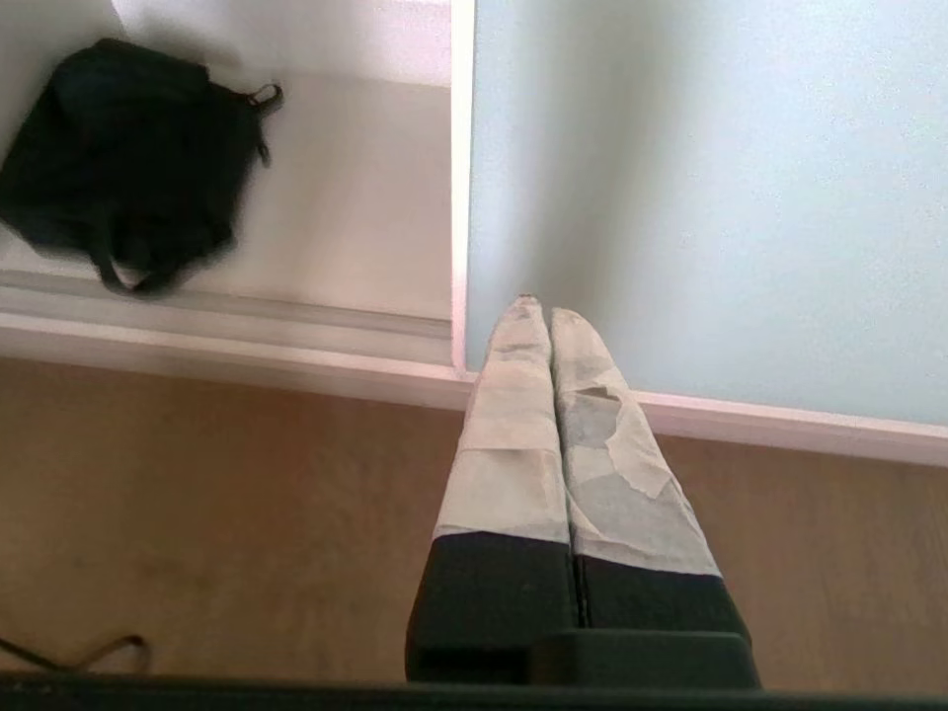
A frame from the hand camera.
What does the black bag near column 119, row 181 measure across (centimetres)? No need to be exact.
It's about 32 cm across.
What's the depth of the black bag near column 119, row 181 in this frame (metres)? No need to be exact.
I'd estimate 0.87 m.
